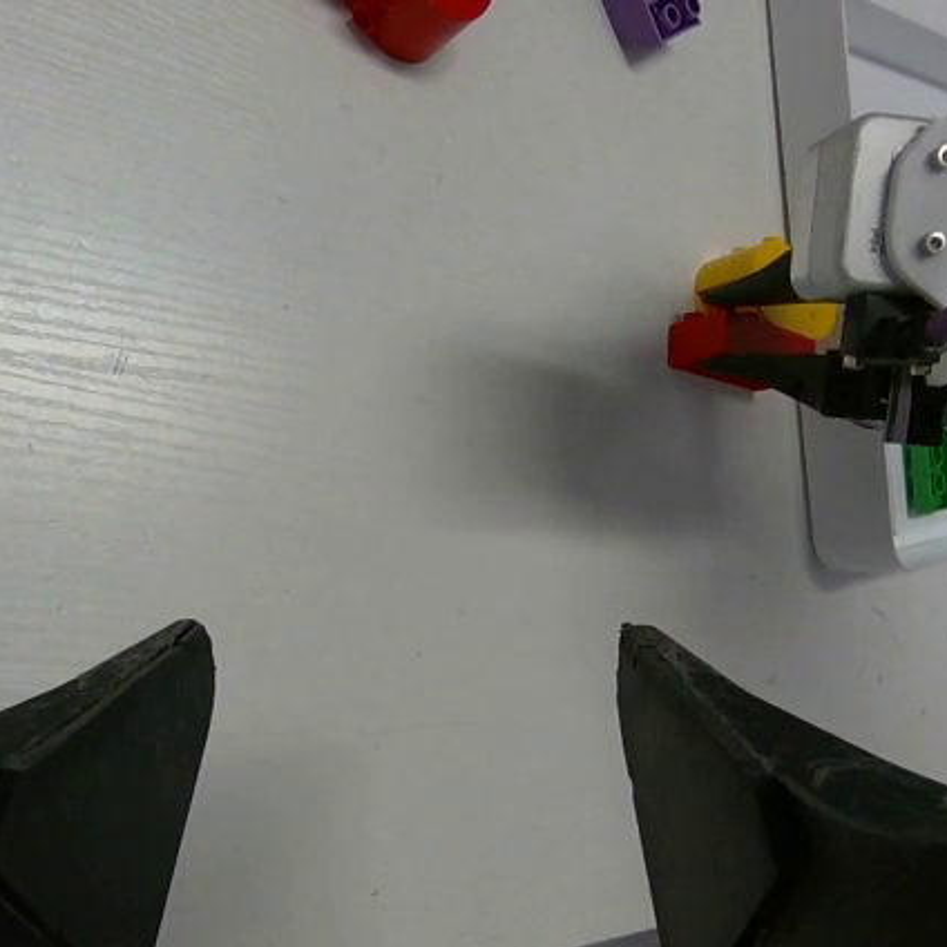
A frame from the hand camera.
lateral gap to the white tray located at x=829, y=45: right: 7.3 inches
